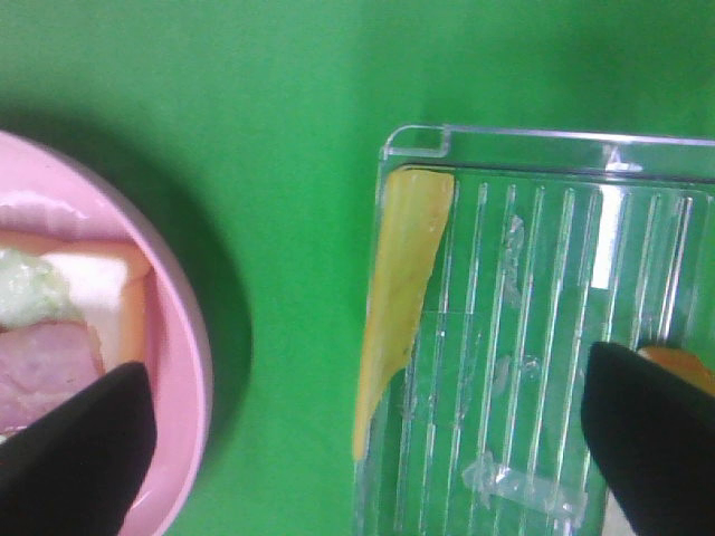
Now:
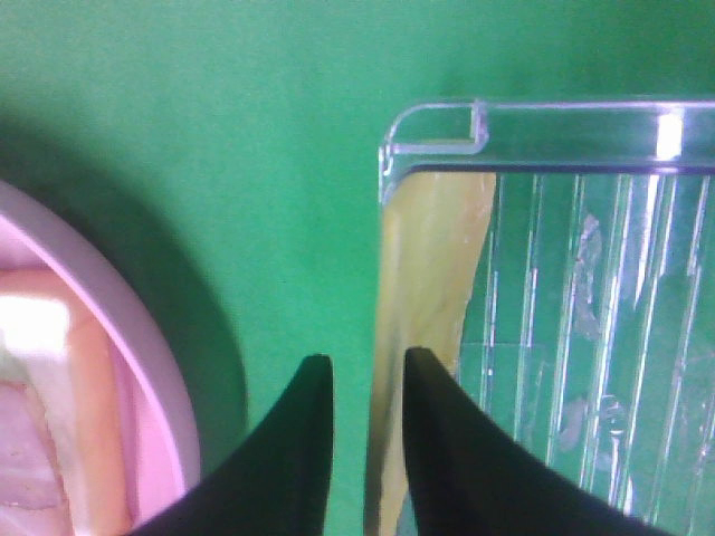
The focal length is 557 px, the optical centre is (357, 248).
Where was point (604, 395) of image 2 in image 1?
[525, 355]
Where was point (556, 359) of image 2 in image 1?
[491, 324]
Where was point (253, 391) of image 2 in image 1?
[257, 348]
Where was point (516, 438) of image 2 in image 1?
[460, 385]
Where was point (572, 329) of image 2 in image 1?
[502, 301]
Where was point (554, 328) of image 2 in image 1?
[490, 300]
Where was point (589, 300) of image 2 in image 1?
[515, 279]
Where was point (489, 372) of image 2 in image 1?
[442, 334]
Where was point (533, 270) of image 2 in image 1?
[476, 256]
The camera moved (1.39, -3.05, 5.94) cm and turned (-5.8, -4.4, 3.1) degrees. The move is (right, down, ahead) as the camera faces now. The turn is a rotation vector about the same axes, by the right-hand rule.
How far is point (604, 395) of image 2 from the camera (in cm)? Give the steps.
In image 1: (525, 355)
Lens distortion: small
Corrected for the turn = (525, 355) rotated by (5.8, 4.4, -3.1) degrees = (574, 289)
Shift in y = 289 - 395 = -106 px
Pixels from centre = 289 - 248 = 41 px
Depth = (focal length * move down - pixels from centre * move ahead) / shift = (557 * (-3.05) - 41 * 5.94) / (-106) = (-1698.85 - 243.54) / (-106) = -1942.39 / (-106) = 18.3 cm
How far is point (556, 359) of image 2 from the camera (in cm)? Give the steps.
In image 1: (491, 324)
Lens distortion: small
Corrected for the turn = (491, 324) rotated by (5.8, 4.4, -3.1) degrees = (538, 260)
Shift in y = 260 - 359 = -99 px
Pixels from centre = 260 - 248 = 12 px
Depth = (focal length * move down - pixels from centre * move ahead) / shift = (557 * (-3.05) - 12 * 5.94) / (-99) = (-1698.85 - 71.28) / (-99) = -1770.13 / (-99) = 17.9 cm
